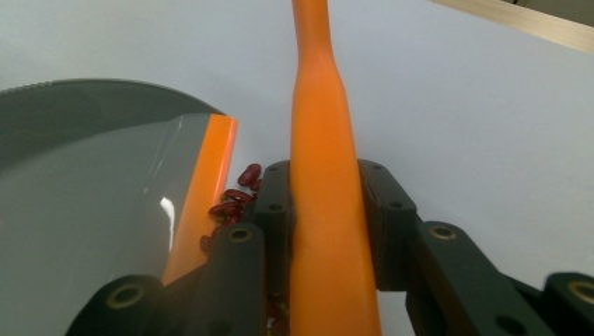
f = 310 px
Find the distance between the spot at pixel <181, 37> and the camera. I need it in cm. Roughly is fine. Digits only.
25
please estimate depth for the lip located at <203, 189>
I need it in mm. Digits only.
162
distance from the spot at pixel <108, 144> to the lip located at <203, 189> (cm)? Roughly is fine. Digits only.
7
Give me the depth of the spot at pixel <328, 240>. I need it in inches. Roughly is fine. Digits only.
3
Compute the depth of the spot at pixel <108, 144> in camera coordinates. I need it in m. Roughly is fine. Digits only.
0.18
